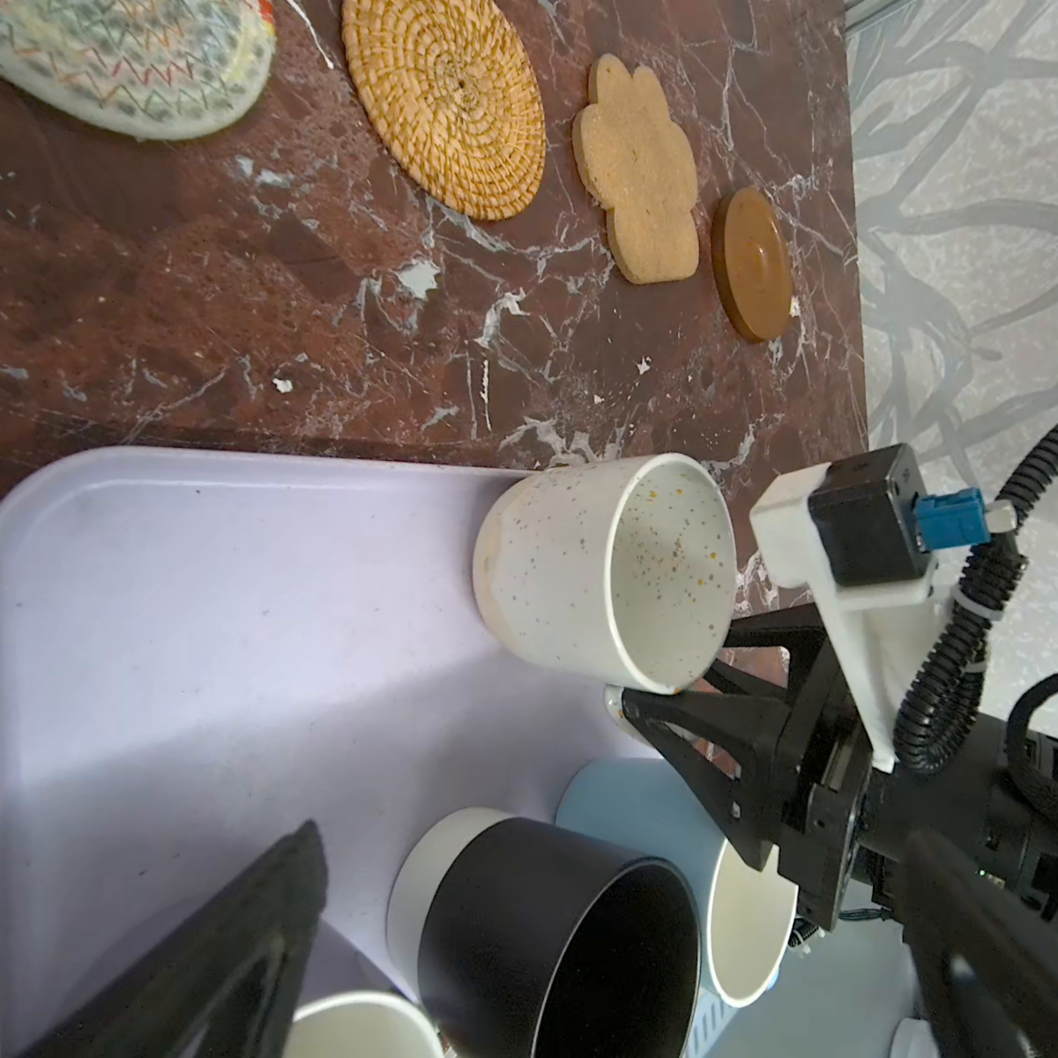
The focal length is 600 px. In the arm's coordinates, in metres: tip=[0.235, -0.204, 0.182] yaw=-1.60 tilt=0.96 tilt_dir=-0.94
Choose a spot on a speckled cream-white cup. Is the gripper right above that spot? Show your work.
Speckled cream-white cup: pixel (603, 563)
Where the gripper would land: (237, 707)
Gap right in the picture ≈ 0.087 m
Gap up in the picture ≈ 0.047 m
Picture right, in the arm's axes = (cos(yaw), sin(yaw)) = (cos(-1.60), sin(-1.60)) = (-0.029, -1.000)
Picture up, in the arm's axes = (-sin(yaw), cos(yaw)) = (1.000, -0.029)
Move = gap right × picture right + gap up × picture up = 0.087 × (-0.029, -1.000) + 0.047 × (1.000, -0.029) = (0.044, -0.088) m
Goal = tip + move = (0.235, -0.204) + (0.044, -0.088) = (0.279, -0.292) m
Distance to move = √(0.044² + (-0.088)²) = 0.098 m
Lined up (within 0.02 m)? 0.098 ≥ 0.02, so no
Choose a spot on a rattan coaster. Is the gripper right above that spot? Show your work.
Rattan coaster: pixel (438, 63)
Where the gripper would land: (237, 707)
Gap right in the picture ≈ 0.070 m
Gap up in the picture ≈ 0.257 m
Picture right, in the arm's axes = (cos(yaw), sin(yaw)) = (cos(-1.60), sin(-1.60)) = (-0.029, -1.000)
Picture up, in the arm's axes = (-sin(yaw), cos(yaw)) = (1.000, -0.029)
Move = gap right × picture right + gap up × picture up = 0.070 × (-0.029, -1.000) + 0.257 × (1.000, -0.029) = (0.255, -0.077) m
Goal = tip + move = (0.235, -0.204) + (0.255, -0.077) = (0.490, -0.281) m
Distance to move = √(0.255² + (-0.077)²) = 0.266 m
Lined up (within 0.02 m)? 0.266 ≥ 0.02, so no
